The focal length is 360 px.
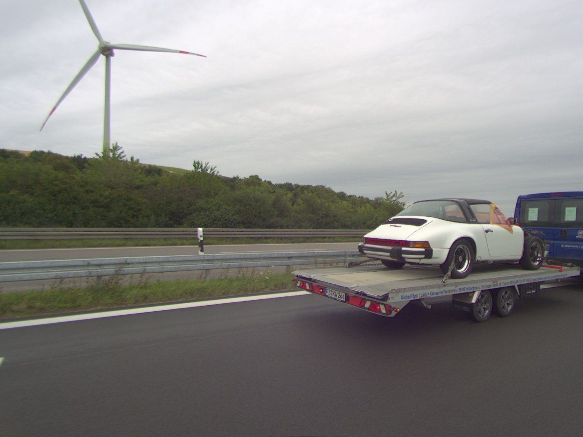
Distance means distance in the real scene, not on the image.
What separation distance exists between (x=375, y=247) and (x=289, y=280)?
1.27m

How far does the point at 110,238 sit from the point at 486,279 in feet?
59.5

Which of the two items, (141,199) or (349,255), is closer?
(349,255)

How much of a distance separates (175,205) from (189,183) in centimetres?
560

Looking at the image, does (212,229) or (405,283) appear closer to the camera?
(405,283)

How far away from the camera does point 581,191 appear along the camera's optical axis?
23.8ft

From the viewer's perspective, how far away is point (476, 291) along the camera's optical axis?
17.2 ft

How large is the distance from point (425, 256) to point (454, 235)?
0.69 metres

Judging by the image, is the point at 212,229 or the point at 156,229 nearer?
the point at 156,229

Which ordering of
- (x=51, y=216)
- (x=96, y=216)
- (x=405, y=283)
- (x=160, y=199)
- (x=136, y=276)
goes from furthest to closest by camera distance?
(x=160, y=199)
(x=96, y=216)
(x=51, y=216)
(x=136, y=276)
(x=405, y=283)

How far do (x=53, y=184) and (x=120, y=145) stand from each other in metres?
6.47

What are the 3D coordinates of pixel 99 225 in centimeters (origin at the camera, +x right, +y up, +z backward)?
(-988, -33, -1899)

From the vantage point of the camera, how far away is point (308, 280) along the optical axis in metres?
4.74

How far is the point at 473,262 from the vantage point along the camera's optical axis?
5823 millimetres

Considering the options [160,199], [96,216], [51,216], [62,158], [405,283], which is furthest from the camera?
[62,158]

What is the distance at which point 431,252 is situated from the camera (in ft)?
17.0

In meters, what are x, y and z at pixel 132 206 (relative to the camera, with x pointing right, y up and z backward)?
(-10.09, 0.75, -23.35)

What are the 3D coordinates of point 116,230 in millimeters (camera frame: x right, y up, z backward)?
(-9053, -613, -19077)

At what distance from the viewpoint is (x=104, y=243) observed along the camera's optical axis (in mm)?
18497

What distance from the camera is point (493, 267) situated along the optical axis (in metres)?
6.07

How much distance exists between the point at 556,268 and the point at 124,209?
2232cm

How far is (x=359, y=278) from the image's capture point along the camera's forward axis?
508 centimetres

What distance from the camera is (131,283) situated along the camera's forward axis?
6844 millimetres
